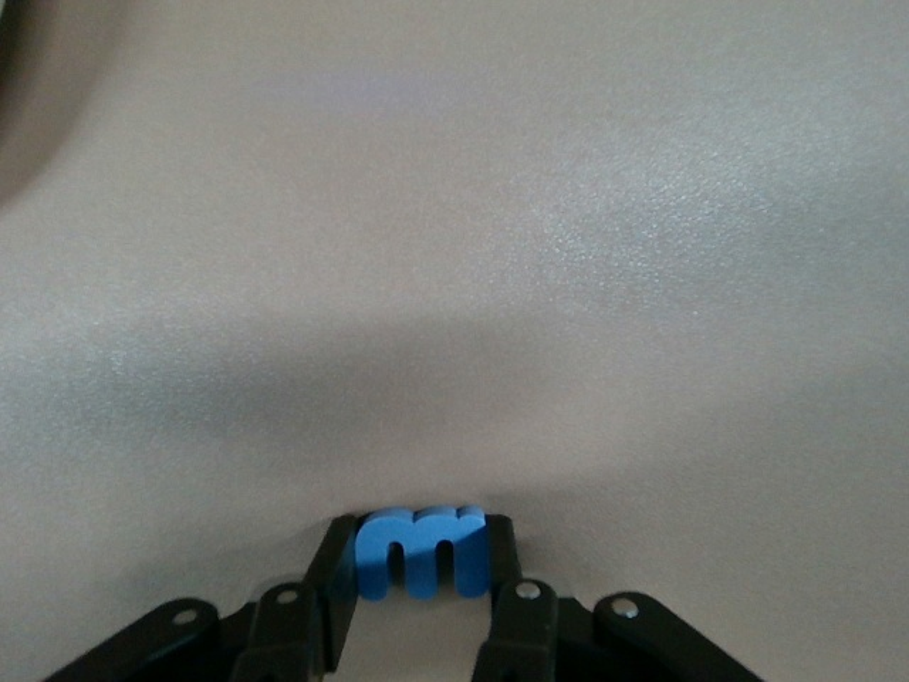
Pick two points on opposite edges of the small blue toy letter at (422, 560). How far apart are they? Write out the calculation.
Actual span ≈ 2.5 cm
Opposite edges: (421, 512), (423, 599)
Span in pixels = √((423 - 421)² + (599 - 512)²) = 87 px
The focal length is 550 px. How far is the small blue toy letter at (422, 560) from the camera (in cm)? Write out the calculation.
Distance = focal length · actual span / span in pixels = 550 · 2.5 / 87 = 15.8 cm
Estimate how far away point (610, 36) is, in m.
0.150
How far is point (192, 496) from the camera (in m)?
0.157
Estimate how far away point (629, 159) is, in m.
0.152
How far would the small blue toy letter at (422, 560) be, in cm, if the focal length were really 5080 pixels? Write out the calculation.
Distance = focal length · actual span / span in pixels = 5080 · 2.5 / 87 = 146.0 cm
